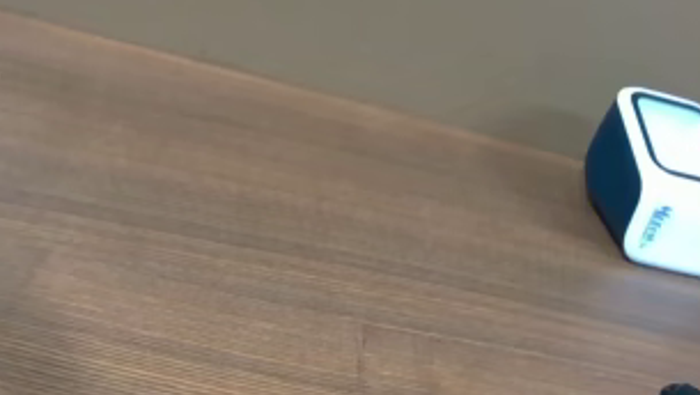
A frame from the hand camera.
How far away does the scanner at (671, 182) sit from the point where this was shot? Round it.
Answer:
20 in.
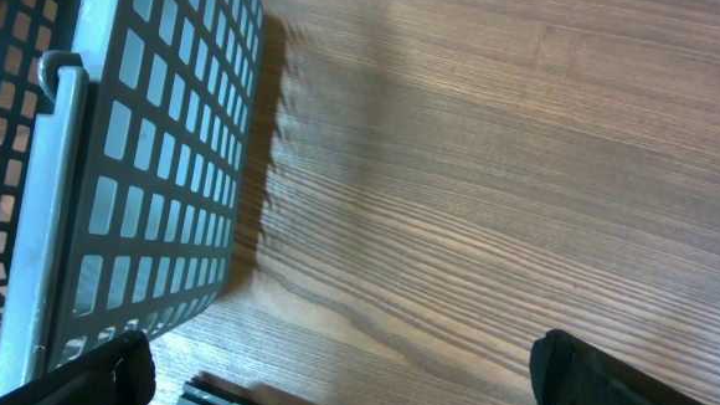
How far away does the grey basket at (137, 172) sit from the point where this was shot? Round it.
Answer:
8 in.
